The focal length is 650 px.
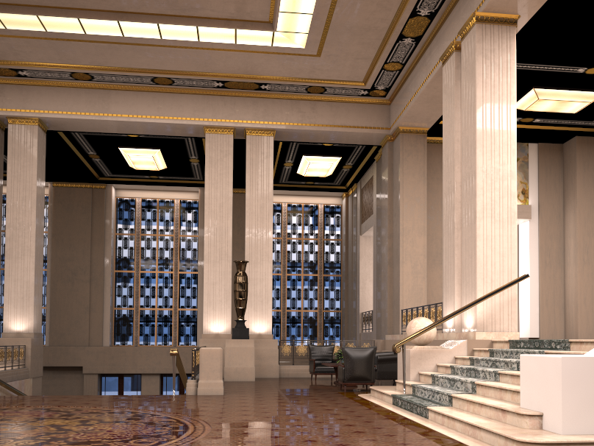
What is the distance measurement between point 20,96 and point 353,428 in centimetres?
1338

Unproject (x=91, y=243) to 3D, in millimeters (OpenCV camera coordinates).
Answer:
(-7140, 757, 22933)

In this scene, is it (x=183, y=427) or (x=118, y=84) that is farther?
(x=118, y=84)

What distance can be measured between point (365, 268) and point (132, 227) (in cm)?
857

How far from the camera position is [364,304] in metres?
21.5

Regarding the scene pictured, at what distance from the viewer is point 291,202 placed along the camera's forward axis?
80.3 feet

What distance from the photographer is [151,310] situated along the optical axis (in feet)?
76.5

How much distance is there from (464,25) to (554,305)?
884cm

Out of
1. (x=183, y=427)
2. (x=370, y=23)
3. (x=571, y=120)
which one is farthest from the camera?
(x=571, y=120)

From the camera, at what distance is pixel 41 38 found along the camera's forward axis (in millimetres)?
14675

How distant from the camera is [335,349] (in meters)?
16.5

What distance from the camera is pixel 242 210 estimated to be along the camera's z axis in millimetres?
23603

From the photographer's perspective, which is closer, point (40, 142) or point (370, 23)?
point (370, 23)

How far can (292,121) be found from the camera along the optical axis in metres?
17.2

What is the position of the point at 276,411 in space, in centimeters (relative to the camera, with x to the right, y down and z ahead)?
(-27, 246, 827)

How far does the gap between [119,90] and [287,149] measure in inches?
195

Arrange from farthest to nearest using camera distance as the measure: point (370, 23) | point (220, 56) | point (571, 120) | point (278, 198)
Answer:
point (278, 198), point (571, 120), point (220, 56), point (370, 23)

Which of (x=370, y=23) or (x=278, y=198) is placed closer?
(x=370, y=23)

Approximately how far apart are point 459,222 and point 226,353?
613 cm

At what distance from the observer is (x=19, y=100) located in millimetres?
16591

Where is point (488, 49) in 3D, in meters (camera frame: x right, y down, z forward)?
(3.17, -2.83, 11.11)

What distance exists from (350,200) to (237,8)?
11154 mm

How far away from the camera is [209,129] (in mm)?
17072
